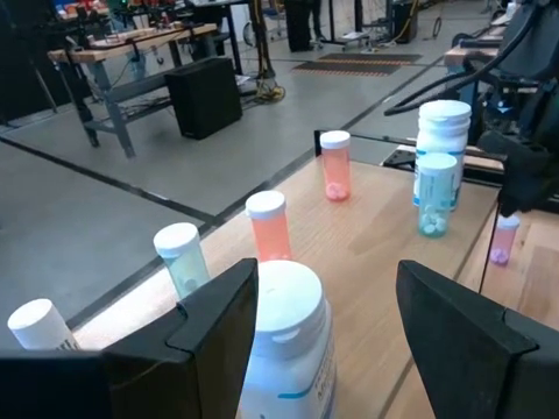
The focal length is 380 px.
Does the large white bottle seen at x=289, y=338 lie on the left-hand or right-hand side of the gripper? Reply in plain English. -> Left, as far as I can tell.
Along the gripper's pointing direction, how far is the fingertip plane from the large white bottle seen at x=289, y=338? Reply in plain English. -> Close to 0.013 metres.
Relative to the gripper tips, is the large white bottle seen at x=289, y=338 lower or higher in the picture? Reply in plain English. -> In the picture, the large white bottle seen at x=289, y=338 appears lower than the gripper tips.
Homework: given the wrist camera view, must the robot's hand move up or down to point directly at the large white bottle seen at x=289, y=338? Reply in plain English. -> Down.
